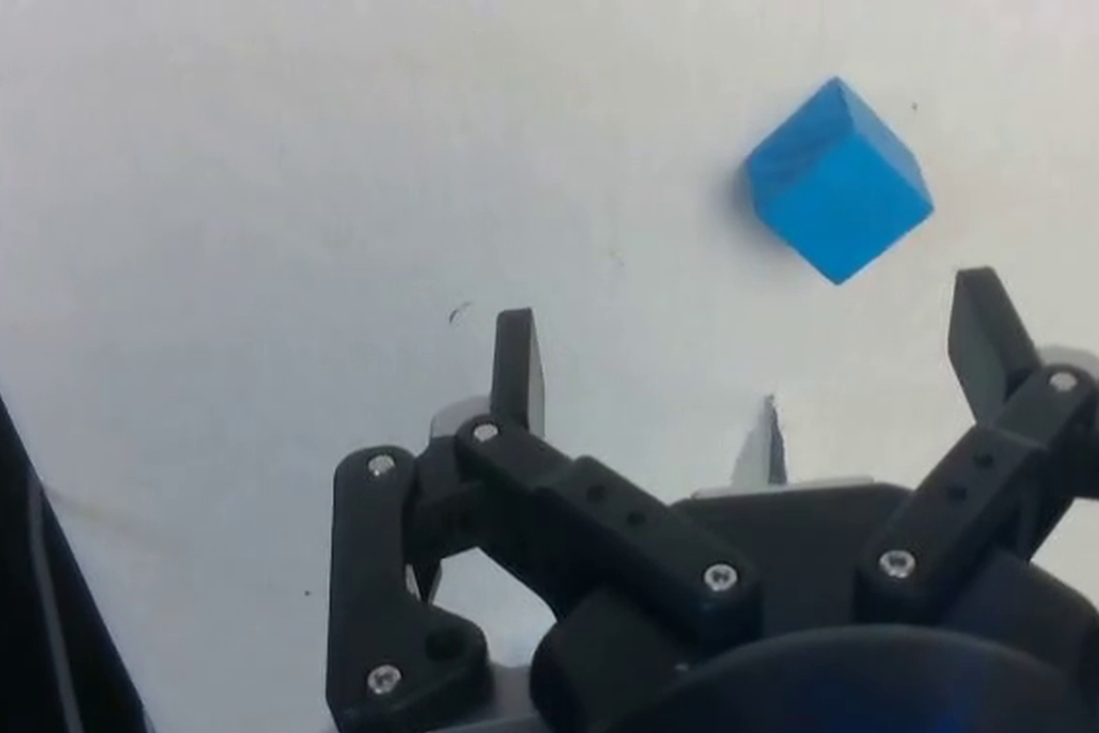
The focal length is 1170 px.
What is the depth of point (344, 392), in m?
0.572
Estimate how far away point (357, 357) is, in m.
0.559
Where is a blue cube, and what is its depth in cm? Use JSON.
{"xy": [838, 179], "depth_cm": 44.3}
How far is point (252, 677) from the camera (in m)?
0.712
